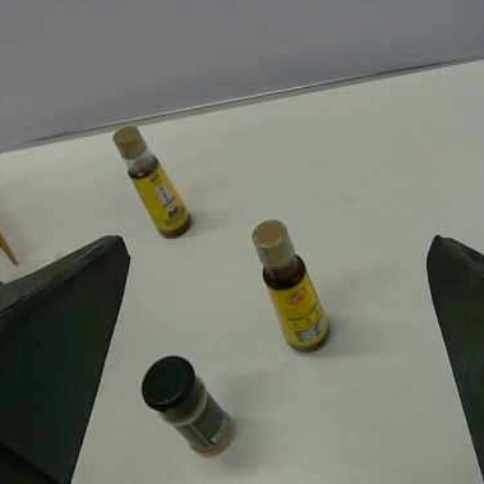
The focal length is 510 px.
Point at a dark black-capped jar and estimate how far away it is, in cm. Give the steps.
Position in the image: (174, 391)
Edge pixels: (171, 424), (205, 390)
Size in the image = sqrt((205 - 171)^2 + (424 - 390)^2) = 48 px
True size: about 3.3 cm
Distance from the camera = focal length * true size / size in the image = 510 * 3.3 / 48 = 35.1 cm
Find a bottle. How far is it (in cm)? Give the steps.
Position in the image: (166, 208)
Edge pixels: (137, 189), (166, 173)
Size in the image = sqrt((166 - 137)^2 + (189 - 173)^2) = 33 px
True size: about 3.7 cm
Distance from the camera = focal length * true size / size in the image = 510 * 3.7 / 33 = 57.2 cm
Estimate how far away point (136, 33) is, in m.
0.75
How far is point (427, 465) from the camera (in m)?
0.38
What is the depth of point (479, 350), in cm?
10.9
